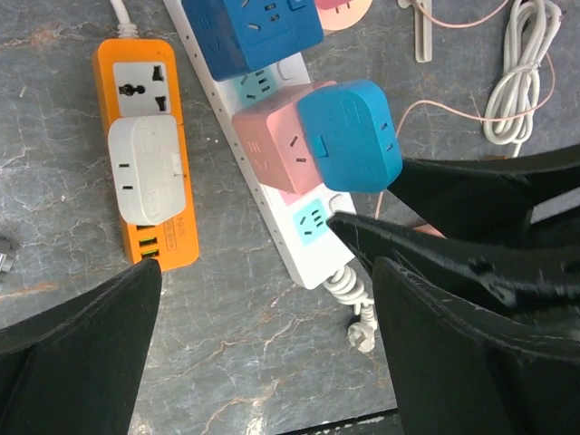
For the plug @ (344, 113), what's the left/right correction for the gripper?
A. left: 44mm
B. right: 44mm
B. right: 44mm
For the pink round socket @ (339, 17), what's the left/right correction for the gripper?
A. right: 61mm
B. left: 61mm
A. right: 61mm
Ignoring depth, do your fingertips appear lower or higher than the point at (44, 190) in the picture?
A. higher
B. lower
B. lower
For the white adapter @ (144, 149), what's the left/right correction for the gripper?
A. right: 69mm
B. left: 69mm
B. left: 69mm
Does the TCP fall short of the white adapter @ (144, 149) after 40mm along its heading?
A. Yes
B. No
A. Yes
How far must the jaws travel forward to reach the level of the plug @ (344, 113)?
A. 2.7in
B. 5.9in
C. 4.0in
C. 4.0in
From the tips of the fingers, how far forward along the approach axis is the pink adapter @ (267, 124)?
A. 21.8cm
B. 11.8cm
B. 11.8cm
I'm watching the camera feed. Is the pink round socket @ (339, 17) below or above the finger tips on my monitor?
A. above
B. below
A. above
